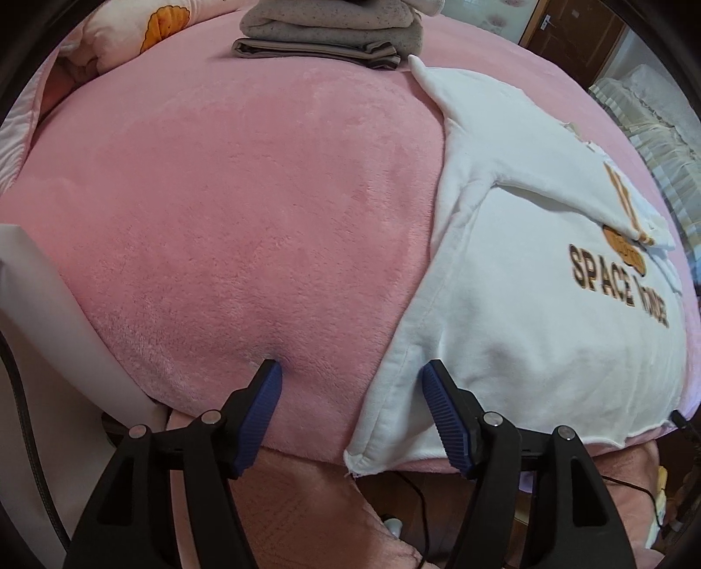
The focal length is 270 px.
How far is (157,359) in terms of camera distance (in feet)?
0.384

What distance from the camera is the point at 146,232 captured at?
0.131 metres

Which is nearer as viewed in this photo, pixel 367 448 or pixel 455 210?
pixel 367 448

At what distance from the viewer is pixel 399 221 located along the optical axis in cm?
15.1

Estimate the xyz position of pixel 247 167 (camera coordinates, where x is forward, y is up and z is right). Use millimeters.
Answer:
(153, 82, -65)

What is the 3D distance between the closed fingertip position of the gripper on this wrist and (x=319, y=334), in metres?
0.021

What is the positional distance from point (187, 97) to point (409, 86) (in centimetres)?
24.1

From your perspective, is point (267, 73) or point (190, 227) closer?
point (190, 227)

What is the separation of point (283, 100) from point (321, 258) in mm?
164

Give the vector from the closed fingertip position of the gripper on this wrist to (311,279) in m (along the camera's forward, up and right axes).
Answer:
(0.002, 0.042, -0.017)

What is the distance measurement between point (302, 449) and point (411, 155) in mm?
200

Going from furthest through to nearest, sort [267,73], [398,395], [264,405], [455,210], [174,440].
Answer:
1. [267,73]
2. [455,210]
3. [398,395]
4. [264,405]
5. [174,440]

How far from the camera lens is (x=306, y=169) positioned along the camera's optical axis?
0.157 metres

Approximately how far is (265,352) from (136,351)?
3.15 inches

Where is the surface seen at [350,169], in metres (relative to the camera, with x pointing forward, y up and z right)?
(0.161, 0.080, 0.002)

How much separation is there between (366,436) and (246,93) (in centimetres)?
28.6

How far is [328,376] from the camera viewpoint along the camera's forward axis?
0.398 feet

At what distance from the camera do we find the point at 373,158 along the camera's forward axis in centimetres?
16.8

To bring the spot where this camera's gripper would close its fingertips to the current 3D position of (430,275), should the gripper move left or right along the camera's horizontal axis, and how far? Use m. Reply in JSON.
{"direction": "right", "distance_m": 0.043}

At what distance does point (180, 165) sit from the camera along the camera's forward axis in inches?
5.96

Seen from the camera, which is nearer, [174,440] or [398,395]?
[174,440]

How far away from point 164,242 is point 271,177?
0.076m

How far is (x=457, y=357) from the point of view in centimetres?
12.6

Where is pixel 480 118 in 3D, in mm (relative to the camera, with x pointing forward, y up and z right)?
(208, 179, 135)

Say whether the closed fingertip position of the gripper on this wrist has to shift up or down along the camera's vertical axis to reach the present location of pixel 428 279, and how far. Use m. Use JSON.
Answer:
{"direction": "up", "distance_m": 0.042}

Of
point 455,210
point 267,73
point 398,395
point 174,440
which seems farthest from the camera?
point 267,73

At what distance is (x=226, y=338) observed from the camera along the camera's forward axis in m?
0.121
